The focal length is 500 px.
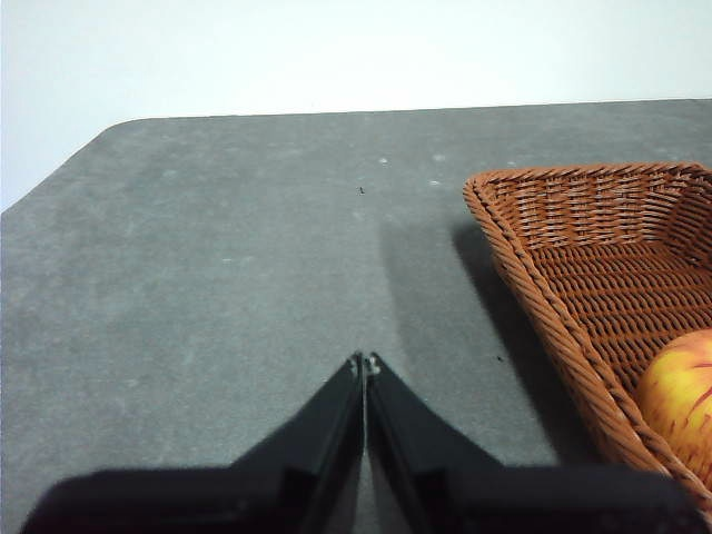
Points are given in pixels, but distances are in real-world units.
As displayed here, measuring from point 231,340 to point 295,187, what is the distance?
0.24 meters

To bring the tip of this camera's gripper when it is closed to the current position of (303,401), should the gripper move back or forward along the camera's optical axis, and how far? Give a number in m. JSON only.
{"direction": "forward", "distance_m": 0.144}

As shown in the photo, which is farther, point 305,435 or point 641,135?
point 641,135

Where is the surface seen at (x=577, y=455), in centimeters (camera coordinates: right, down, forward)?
(10.3, 9.1, 24.6)

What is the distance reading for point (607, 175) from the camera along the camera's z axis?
383 mm

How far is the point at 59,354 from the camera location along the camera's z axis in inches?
12.29

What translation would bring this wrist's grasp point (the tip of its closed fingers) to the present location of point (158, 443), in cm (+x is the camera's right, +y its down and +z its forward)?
(-10.3, 6.2, 12.3)

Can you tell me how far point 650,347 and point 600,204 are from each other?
135mm

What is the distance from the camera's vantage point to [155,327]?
33.2 cm

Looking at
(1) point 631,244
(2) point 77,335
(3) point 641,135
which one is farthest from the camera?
(3) point 641,135

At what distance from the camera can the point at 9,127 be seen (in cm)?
70.7

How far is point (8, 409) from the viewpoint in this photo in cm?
27.5

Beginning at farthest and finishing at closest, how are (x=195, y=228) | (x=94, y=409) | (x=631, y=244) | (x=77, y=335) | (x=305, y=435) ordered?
(x=195, y=228) → (x=631, y=244) → (x=77, y=335) → (x=94, y=409) → (x=305, y=435)

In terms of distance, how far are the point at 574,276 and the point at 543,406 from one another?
12.0 cm

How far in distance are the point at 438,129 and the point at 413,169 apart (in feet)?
0.46

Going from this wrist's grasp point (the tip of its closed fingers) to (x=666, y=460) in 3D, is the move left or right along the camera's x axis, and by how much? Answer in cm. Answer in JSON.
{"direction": "right", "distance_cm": 10.2}

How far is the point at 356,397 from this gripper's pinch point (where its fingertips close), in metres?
0.02

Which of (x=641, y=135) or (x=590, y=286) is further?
(x=641, y=135)

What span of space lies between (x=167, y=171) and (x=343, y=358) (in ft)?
1.18

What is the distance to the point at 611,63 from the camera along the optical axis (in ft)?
2.37

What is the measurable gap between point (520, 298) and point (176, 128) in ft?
1.89

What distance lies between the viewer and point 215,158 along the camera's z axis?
0.59 m

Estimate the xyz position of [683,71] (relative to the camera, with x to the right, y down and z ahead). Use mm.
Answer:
(463, -285, 734)

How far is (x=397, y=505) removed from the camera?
0.09 meters

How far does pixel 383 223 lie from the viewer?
449mm

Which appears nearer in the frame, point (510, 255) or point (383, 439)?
point (383, 439)

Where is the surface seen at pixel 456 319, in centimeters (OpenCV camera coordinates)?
(6.1, 3.5, 33.4)
